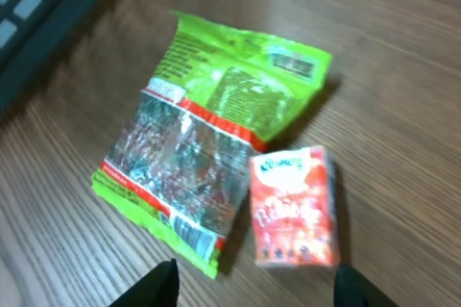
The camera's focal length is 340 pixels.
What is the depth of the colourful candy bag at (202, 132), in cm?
25.8
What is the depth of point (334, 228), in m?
0.20
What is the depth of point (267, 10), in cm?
29.4
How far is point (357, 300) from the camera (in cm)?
7.3
